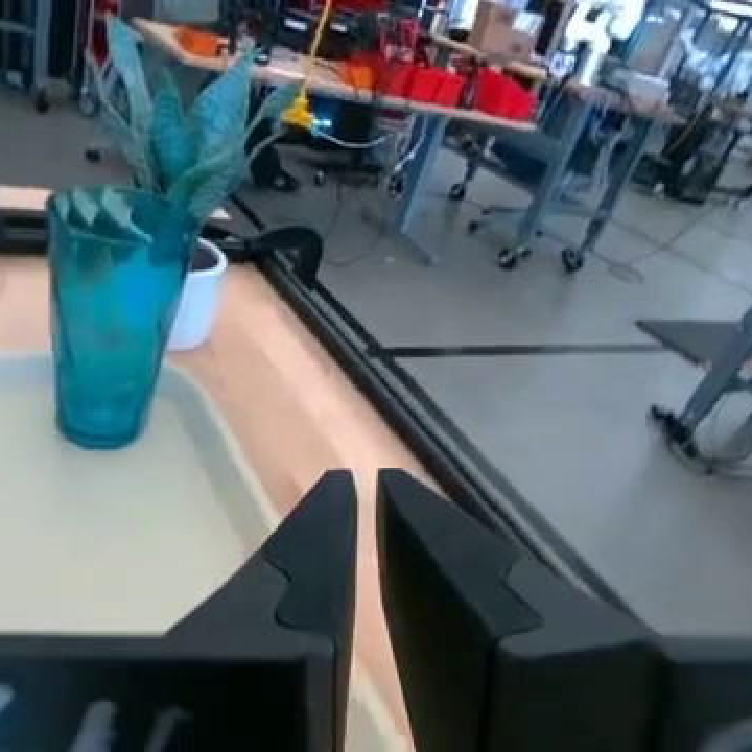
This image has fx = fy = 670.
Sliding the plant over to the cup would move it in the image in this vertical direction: down.
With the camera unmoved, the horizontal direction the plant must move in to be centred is right.
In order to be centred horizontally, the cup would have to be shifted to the right.
